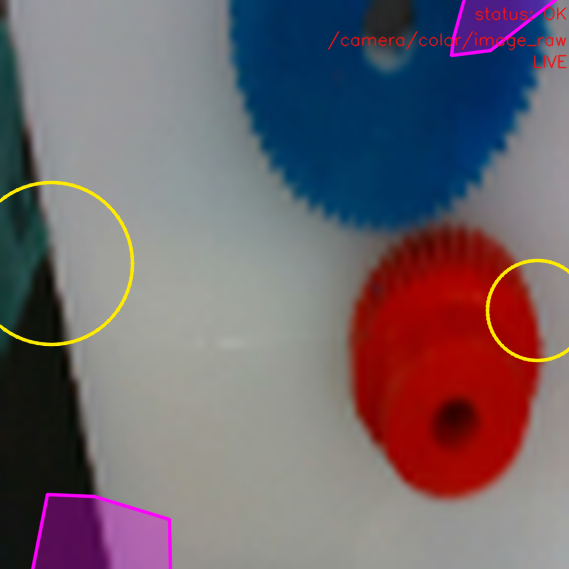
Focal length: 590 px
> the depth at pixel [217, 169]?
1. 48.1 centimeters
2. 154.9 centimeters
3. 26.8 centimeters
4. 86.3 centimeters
3. 26.8 centimeters
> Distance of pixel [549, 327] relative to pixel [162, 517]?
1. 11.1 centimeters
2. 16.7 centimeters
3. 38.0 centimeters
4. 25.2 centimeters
4. 25.2 centimeters
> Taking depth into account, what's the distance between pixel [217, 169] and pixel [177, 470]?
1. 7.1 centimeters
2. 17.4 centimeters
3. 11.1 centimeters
2. 17.4 centimeters
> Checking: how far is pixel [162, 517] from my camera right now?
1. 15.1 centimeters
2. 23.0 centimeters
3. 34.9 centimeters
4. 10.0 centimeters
3. 34.9 centimeters
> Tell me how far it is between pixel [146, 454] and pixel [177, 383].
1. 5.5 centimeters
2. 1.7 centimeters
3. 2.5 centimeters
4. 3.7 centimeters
1. 5.5 centimeters
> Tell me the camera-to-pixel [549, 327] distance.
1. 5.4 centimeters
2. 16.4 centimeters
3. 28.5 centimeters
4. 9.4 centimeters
3. 28.5 centimeters
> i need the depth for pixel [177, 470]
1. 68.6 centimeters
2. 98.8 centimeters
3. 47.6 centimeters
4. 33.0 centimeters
4. 33.0 centimeters
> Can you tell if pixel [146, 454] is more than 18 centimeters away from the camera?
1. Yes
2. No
1. Yes
